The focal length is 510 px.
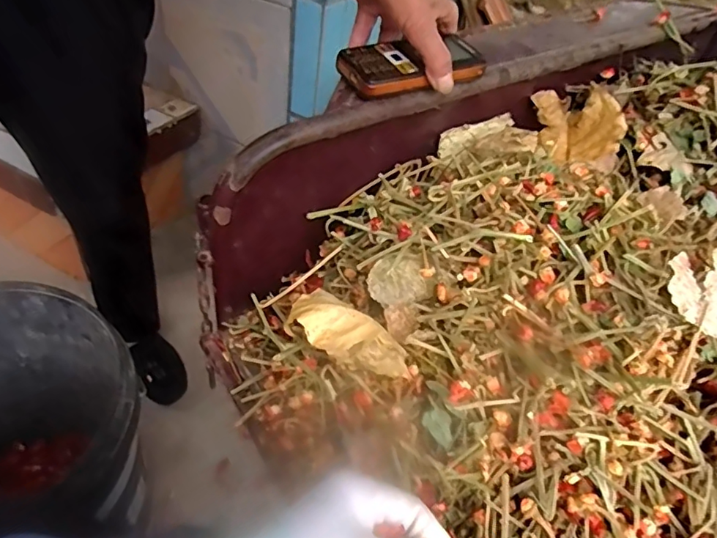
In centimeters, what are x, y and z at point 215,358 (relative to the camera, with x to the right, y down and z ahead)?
(-14.3, 9.0, 50.2)

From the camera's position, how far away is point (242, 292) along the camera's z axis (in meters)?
0.487

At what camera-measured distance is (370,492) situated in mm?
300

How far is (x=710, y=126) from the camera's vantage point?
0.560 metres

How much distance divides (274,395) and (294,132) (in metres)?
0.238

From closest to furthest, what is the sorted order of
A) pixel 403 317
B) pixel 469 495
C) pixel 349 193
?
pixel 469 495 < pixel 403 317 < pixel 349 193

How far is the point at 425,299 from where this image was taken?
17.53 inches

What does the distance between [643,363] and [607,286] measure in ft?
0.221

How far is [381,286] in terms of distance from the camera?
43.4 cm

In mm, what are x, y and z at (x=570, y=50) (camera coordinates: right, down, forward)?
(216, -224, 546)

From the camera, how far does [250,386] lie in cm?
48.2

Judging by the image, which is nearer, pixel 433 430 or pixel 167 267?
pixel 433 430

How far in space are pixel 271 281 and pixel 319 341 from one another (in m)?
0.137

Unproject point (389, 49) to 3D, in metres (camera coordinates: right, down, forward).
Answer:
(0.026, -0.191, 0.449)

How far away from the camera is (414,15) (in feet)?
1.317

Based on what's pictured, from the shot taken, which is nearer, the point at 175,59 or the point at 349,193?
the point at 349,193

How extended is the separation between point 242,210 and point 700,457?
393 mm

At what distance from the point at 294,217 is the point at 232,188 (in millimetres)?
93

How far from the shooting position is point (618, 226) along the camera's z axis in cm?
44.5

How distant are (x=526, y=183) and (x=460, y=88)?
0.343 feet

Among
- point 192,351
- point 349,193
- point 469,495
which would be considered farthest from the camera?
point 192,351

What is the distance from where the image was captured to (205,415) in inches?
34.00

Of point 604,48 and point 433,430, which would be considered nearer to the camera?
point 433,430
